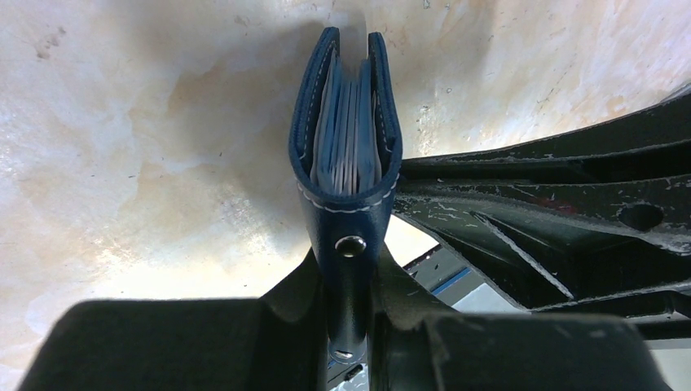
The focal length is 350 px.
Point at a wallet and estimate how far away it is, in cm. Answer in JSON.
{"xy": [344, 138], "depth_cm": 8.1}
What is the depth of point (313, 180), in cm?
7.4
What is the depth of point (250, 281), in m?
0.172
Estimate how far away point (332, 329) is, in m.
0.108
